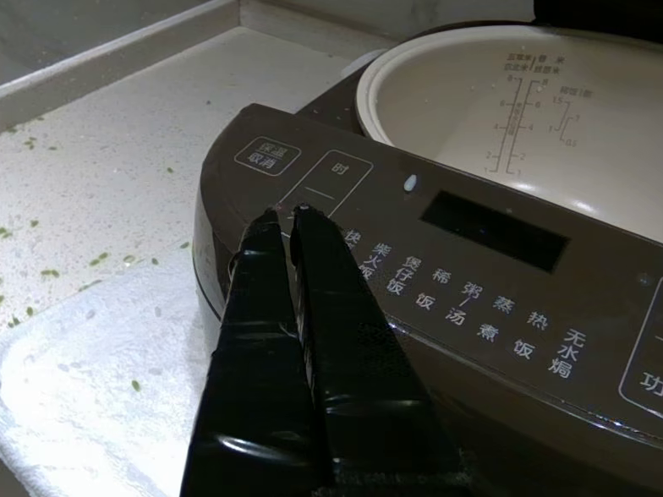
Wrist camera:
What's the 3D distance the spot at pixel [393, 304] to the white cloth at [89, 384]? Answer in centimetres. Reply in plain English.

Straight line: 25.7 cm.

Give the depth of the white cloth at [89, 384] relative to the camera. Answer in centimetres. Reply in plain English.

Approximately 33.5 cm.

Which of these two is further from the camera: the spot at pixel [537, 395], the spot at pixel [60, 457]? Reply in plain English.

Probably the spot at pixel [60, 457].

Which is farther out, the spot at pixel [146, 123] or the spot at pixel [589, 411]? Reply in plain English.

My answer is the spot at pixel [146, 123].

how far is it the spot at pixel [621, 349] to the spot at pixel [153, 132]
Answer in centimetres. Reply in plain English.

I get 52.1 cm.

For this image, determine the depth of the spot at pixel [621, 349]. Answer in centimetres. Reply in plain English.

Depth: 15.4 cm.

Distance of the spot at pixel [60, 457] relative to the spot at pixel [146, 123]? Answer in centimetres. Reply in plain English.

39.0 cm

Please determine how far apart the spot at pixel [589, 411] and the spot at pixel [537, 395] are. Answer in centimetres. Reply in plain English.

Just about 1.1 cm.

